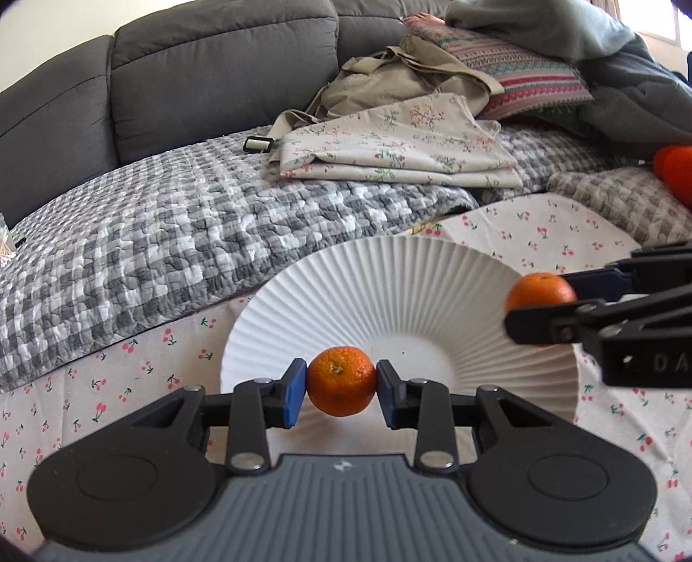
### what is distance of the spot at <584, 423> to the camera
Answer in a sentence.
The spot at <584, 423> lies at roughly 15.5 cm from the camera.

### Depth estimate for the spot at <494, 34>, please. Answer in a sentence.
The range from the camera to the spot at <494, 34> is 46.8 cm.

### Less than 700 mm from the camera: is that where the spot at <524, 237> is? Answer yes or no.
Yes.

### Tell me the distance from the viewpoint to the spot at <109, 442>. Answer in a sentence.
In this image, the depth of the spot at <109, 442> is roughly 5.5 cm.

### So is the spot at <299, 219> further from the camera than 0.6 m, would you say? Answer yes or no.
No.

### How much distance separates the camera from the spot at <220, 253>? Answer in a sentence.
In this image, the depth of the spot at <220, 253> is roughly 27.5 cm.

